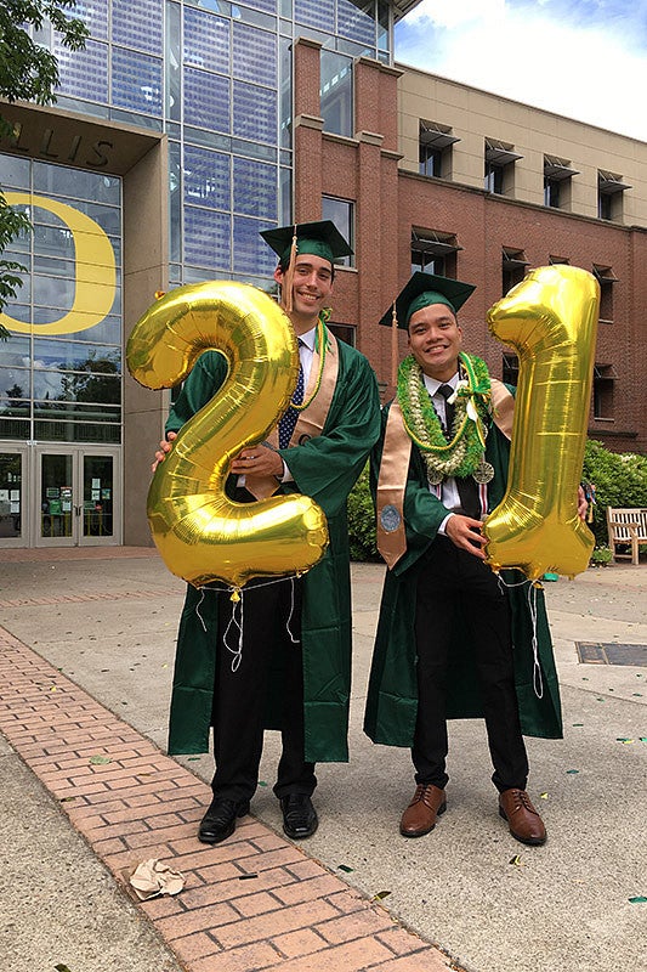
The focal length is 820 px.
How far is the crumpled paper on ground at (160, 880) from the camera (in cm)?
263.1
